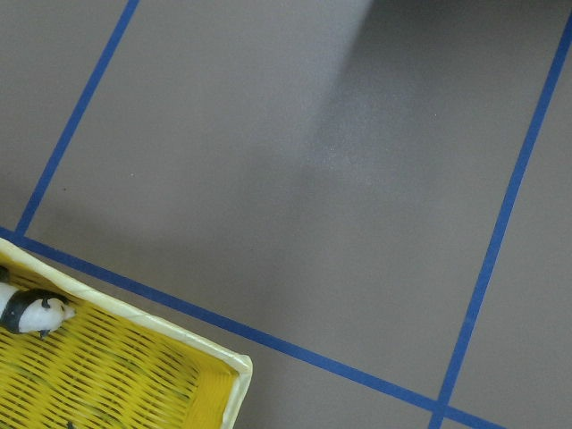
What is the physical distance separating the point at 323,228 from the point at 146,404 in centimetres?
21.1

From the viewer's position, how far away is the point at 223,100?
387 mm

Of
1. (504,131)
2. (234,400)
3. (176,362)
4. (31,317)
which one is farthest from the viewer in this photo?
(504,131)

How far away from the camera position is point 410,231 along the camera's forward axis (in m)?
0.373

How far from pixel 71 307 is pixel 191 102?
0.209 meters

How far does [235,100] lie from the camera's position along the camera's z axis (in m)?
0.387

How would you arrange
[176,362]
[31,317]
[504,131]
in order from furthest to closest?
[504,131], [176,362], [31,317]

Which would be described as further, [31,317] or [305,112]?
[305,112]

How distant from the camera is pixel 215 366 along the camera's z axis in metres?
0.306

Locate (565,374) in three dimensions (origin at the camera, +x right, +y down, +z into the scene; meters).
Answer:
(0.243, 0.141, 0.358)

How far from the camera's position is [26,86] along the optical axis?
38.8 centimetres

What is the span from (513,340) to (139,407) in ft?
1.069

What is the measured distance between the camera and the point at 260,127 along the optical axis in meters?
0.384

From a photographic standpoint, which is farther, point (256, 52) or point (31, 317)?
point (256, 52)

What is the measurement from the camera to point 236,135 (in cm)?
38.3

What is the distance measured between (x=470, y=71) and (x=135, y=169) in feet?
1.076

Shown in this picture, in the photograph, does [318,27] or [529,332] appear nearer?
[529,332]

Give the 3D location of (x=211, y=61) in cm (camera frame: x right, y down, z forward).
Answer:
(-7.1, -14.4, 39.2)

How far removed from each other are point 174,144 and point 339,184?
0.156 m

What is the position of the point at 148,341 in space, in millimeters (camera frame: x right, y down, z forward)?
(-116, 109, 348)

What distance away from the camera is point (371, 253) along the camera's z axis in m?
0.370

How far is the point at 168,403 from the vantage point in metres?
0.343

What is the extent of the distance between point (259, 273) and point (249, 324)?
0.046 meters
